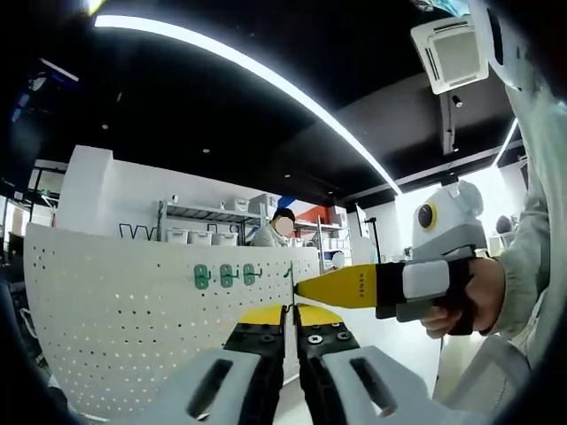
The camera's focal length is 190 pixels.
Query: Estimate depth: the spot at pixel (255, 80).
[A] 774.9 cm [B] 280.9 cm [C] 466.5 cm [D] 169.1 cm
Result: D
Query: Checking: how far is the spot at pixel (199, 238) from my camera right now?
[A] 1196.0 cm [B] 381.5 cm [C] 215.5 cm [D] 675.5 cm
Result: C
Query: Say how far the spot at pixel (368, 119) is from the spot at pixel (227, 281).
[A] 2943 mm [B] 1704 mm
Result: A
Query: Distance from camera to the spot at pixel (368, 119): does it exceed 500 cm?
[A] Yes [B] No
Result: B
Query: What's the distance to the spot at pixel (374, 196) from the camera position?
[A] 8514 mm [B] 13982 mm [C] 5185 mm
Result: C
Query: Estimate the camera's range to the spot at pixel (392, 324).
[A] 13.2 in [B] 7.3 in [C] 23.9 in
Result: C
